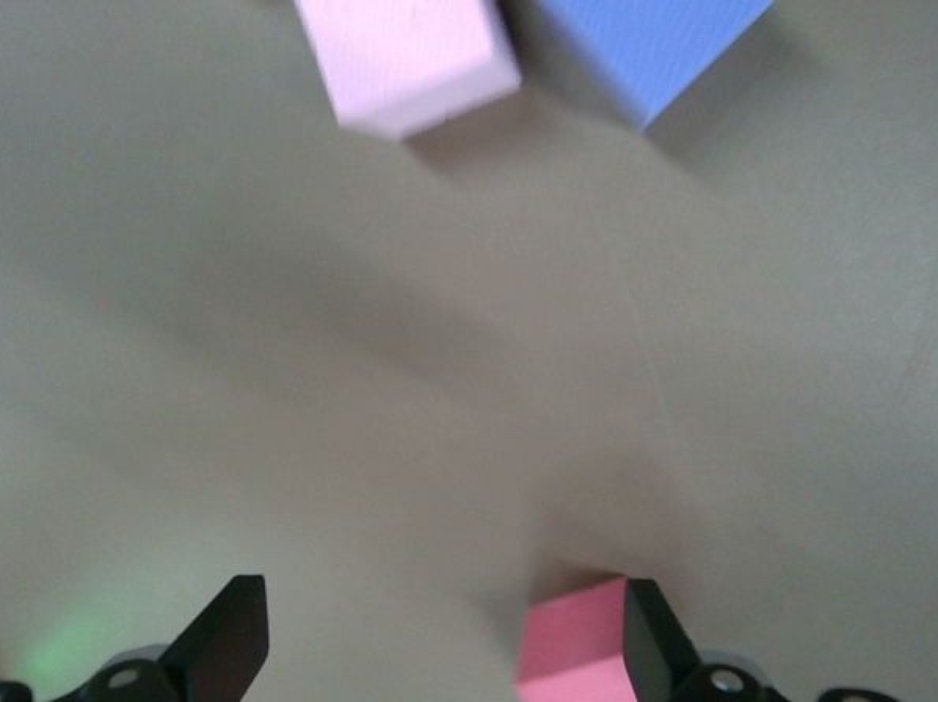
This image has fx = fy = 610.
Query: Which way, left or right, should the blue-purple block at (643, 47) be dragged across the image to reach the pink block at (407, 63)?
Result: left
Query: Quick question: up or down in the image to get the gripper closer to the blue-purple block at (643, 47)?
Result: up
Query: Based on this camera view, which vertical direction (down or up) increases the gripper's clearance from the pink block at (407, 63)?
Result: down
